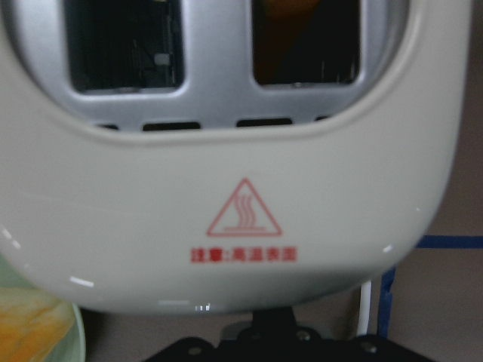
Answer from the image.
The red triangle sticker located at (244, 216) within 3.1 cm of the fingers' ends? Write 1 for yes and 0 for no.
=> 0
